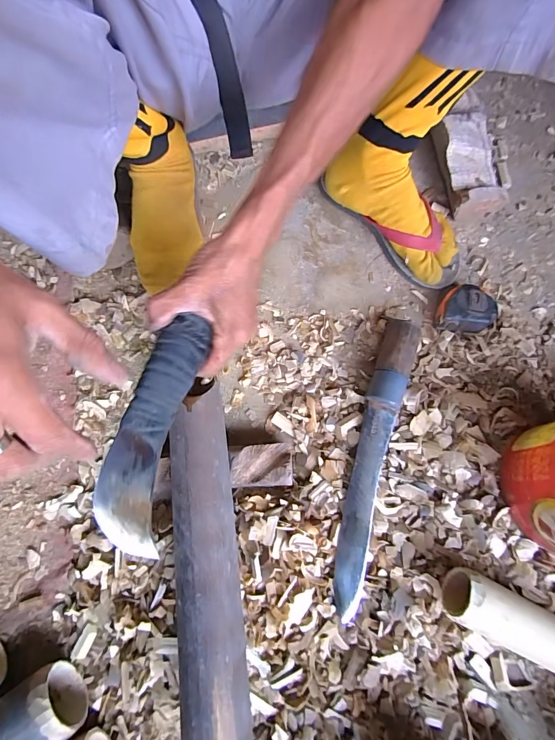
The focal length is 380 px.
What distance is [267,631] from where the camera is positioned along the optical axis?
0.359 metres

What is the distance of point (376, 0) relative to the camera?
247mm

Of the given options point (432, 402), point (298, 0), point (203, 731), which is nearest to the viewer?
point (203, 731)

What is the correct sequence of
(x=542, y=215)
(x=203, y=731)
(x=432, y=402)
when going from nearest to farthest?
(x=203, y=731) < (x=432, y=402) < (x=542, y=215)

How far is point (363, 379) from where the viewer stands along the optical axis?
1.529ft

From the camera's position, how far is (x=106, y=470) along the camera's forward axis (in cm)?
24.6

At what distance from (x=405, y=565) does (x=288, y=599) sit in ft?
0.421

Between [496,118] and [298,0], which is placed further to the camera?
[496,118]

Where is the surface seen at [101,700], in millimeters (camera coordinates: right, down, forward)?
(-165, 310, 355)

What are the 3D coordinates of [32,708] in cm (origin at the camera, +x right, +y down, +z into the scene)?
(-20.0, 27.6, 30.8)

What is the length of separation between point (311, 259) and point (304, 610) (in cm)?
40.9

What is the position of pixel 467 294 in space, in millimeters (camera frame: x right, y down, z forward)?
(239, -95, 476)

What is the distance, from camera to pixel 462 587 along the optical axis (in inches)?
13.95

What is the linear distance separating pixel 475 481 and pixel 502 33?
1.407ft

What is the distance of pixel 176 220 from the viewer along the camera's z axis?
40.0cm

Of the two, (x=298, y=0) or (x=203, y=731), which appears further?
(x=298, y=0)

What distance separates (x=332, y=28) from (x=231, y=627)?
1.520 feet

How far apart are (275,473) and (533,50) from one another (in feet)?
1.514

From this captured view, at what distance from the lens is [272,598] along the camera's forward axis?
1.204 ft

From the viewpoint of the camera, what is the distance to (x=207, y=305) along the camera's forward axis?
28.7cm

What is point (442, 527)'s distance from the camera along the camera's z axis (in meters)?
0.410

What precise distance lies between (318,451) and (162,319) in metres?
0.240

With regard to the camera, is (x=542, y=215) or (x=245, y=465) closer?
(x=245, y=465)
